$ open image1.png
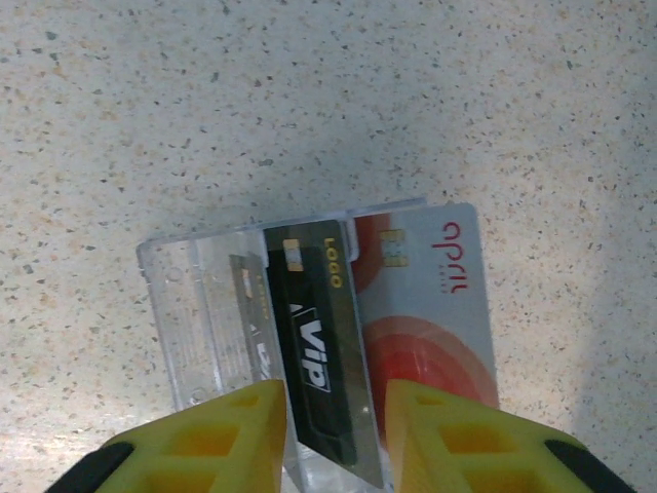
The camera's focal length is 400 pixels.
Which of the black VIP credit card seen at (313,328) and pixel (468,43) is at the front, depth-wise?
black VIP credit card seen at (313,328)
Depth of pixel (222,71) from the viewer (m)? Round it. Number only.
0.19
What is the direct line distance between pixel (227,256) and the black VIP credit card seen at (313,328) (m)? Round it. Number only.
0.08
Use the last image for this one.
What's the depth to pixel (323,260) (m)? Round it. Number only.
0.12
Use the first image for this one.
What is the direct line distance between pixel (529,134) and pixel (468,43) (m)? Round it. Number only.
0.06
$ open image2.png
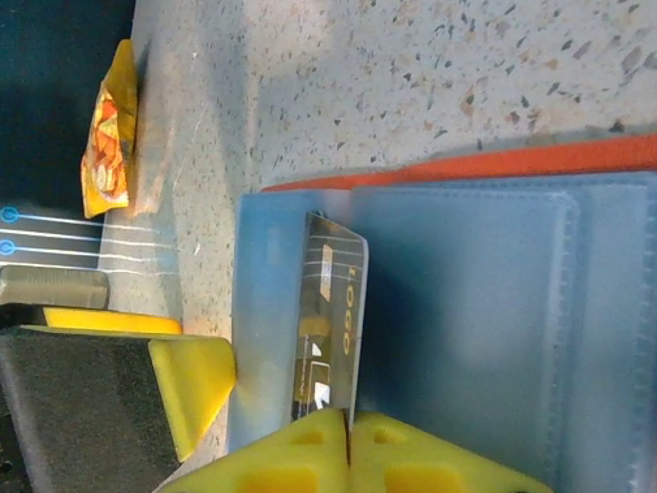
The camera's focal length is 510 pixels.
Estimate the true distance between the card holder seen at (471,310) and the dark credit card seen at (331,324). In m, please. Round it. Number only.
0.03
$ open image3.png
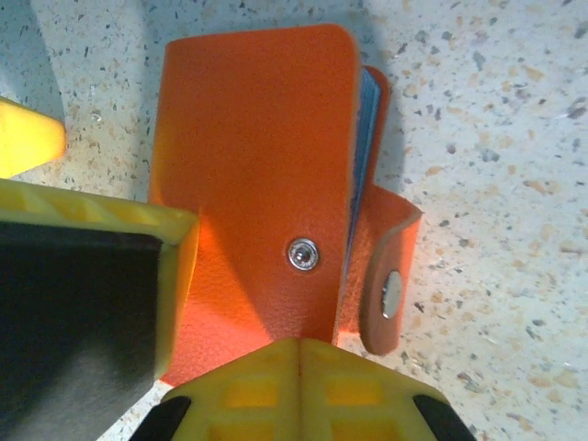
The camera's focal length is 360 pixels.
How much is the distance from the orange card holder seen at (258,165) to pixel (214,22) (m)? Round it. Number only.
0.06
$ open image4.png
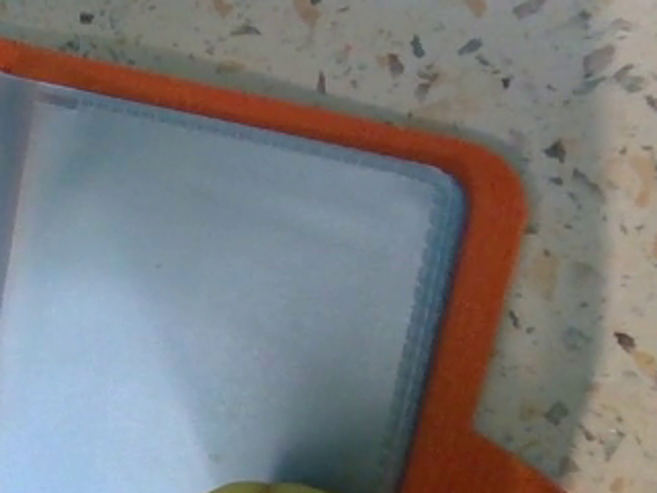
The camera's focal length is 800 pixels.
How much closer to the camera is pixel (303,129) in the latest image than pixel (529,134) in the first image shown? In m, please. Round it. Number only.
0.13
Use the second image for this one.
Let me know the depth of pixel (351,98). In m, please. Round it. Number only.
0.14
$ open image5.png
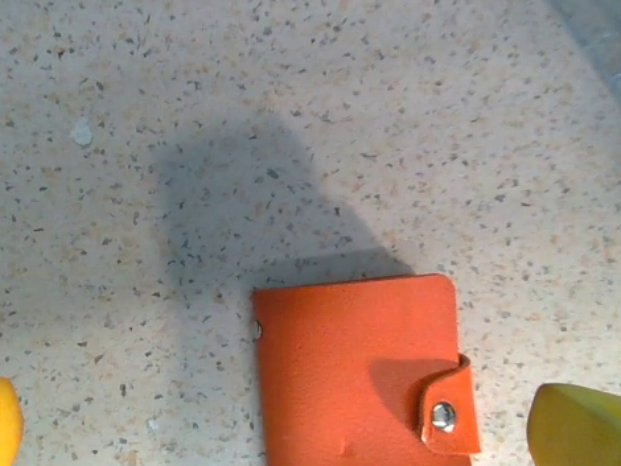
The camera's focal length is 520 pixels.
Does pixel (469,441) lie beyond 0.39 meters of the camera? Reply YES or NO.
NO
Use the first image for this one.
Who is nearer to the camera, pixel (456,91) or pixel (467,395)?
pixel (467,395)
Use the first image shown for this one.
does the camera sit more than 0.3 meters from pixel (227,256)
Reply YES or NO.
NO
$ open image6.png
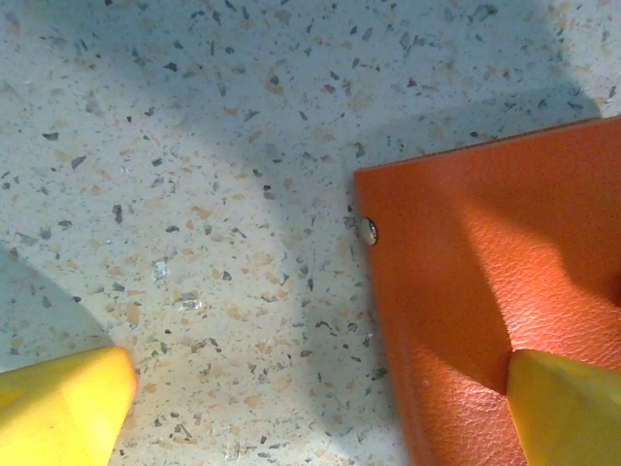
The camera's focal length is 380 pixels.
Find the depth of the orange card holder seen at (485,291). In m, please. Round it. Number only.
0.08
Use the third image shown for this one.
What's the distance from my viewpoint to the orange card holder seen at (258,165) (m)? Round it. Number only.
0.09
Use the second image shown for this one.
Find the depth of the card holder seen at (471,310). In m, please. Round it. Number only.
0.09
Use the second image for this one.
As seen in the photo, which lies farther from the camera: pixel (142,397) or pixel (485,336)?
pixel (142,397)
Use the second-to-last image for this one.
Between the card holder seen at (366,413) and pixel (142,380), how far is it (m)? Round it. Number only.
0.08
